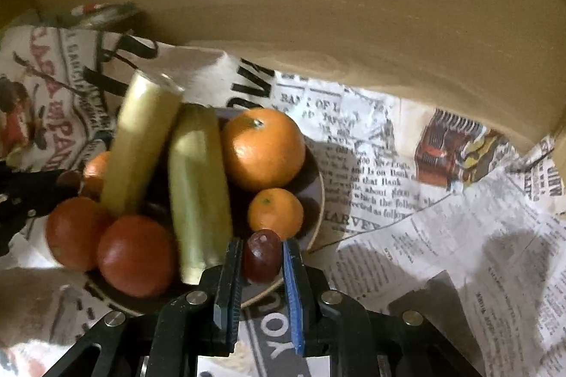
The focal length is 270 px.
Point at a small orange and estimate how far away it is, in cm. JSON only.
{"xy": [275, 209], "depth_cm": 15.4}
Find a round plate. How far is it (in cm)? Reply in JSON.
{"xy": [306, 186], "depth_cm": 18.9}
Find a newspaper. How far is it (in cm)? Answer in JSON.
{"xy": [412, 174], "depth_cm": 21.1}
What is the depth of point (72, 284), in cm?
15.7
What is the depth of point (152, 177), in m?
0.165
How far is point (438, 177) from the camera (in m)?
0.207
